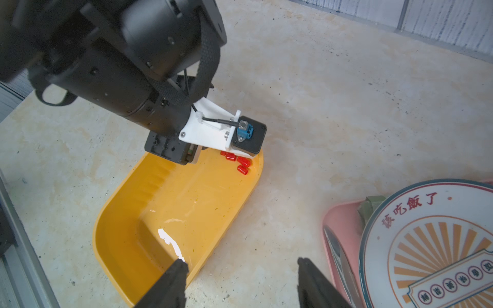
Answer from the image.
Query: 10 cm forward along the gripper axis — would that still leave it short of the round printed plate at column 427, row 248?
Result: no
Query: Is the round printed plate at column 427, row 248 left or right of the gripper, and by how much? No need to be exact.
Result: 21 cm to the right
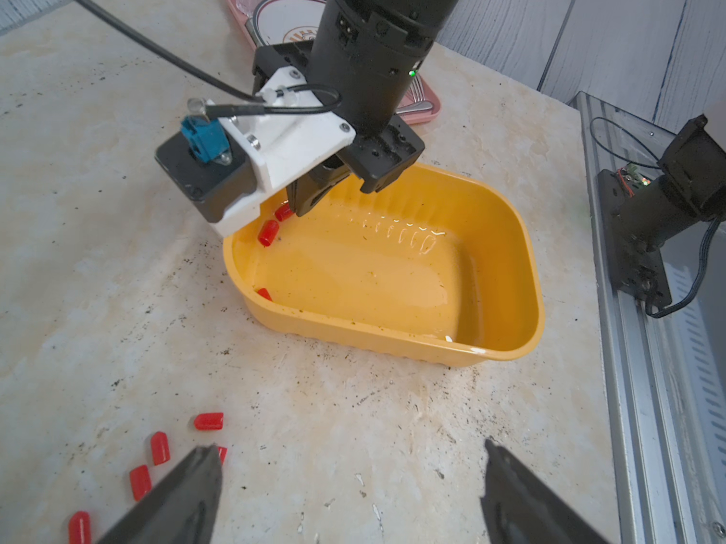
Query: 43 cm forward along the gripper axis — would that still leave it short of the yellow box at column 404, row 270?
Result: no
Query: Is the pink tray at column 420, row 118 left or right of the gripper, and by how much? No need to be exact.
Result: 11 cm to the right
